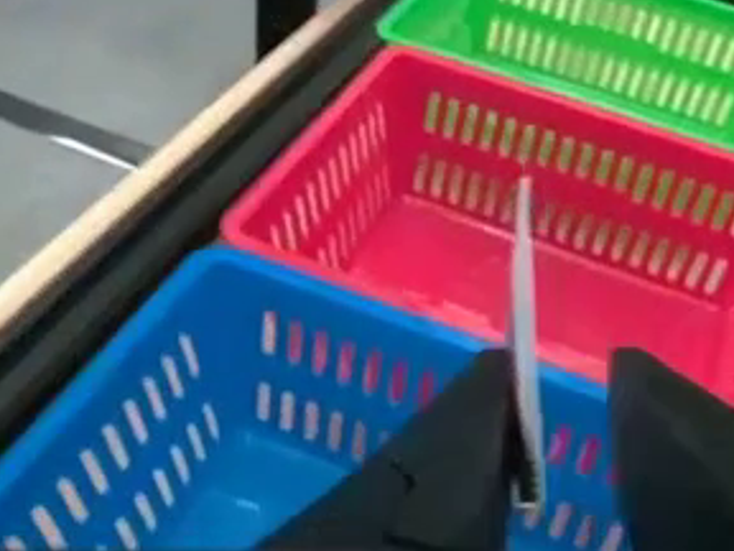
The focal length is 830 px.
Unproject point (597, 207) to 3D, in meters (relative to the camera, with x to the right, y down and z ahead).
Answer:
(0.081, -0.024, 0.280)

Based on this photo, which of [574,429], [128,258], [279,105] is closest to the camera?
[574,429]

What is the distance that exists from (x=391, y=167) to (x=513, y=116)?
0.048m

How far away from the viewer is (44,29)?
1.926 meters

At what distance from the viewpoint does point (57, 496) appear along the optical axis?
17.7 centimetres

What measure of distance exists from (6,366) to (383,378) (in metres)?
0.102

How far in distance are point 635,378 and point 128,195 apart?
0.224 metres

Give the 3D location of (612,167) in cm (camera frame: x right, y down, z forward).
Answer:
(8.3, -3.7, 26.9)

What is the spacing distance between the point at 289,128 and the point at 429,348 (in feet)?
0.472

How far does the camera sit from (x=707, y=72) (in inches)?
13.57

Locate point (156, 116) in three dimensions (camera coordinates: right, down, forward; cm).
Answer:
(-41.2, -32.1, 172.3)

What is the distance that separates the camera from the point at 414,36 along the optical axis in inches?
12.47

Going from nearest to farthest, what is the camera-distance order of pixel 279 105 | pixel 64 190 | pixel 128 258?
1. pixel 128 258
2. pixel 279 105
3. pixel 64 190

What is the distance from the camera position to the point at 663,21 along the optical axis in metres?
0.342

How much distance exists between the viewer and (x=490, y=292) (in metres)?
0.279

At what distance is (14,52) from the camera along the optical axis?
1.854 m

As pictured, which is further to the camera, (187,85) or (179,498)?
(187,85)

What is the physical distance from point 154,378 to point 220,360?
2.3 centimetres

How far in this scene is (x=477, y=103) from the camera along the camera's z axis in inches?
10.97

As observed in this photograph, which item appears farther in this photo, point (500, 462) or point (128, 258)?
point (128, 258)

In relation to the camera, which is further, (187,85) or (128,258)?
(187,85)

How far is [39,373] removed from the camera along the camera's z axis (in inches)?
9.05
